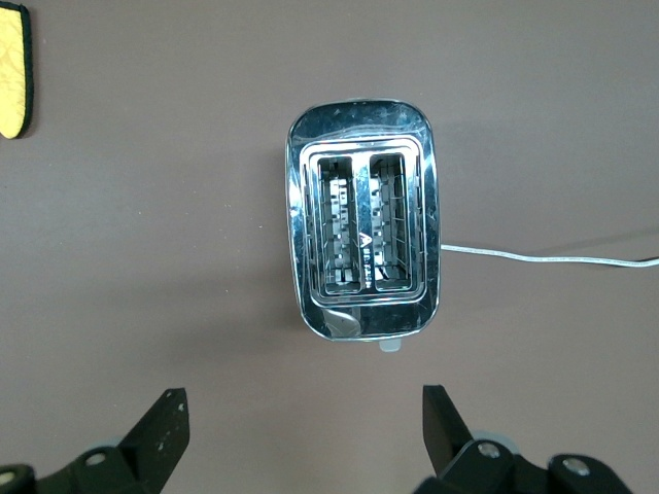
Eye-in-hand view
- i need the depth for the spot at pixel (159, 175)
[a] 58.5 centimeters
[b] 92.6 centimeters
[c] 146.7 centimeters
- a
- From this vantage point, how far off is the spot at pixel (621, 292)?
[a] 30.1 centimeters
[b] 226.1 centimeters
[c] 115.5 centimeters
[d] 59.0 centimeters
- d
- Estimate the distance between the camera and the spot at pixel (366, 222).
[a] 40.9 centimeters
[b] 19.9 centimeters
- a
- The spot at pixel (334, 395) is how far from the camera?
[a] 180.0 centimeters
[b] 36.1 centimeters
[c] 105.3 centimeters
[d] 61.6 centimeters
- d
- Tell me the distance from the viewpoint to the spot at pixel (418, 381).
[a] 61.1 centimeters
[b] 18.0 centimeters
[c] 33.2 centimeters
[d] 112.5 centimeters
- a
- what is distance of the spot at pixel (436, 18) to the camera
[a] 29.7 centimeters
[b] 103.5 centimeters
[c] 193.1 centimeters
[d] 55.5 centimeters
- d
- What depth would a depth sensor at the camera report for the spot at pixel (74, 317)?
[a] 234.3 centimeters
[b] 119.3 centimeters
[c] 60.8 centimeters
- c
